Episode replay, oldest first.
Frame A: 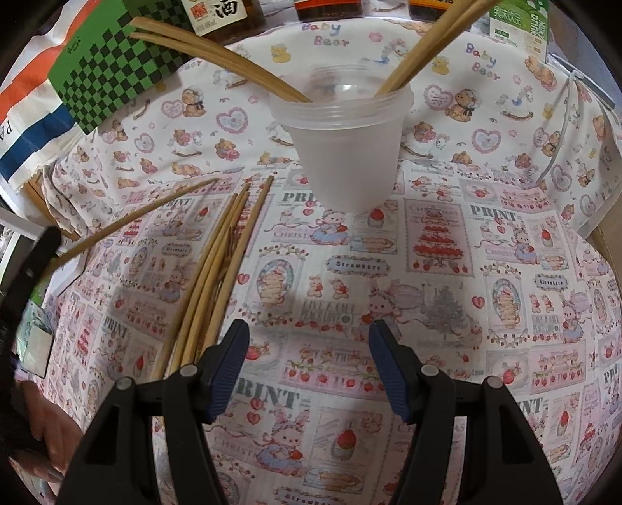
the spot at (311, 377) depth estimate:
13 cm
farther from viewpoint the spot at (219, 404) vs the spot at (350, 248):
the spot at (350, 248)
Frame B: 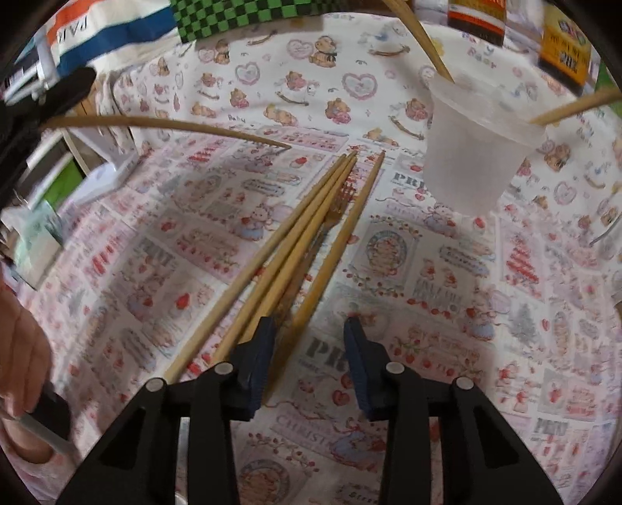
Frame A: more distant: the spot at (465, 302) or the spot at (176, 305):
the spot at (176, 305)
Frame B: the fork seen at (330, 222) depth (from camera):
17 cm
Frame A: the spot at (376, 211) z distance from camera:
19 cm
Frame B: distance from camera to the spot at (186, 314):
14 cm
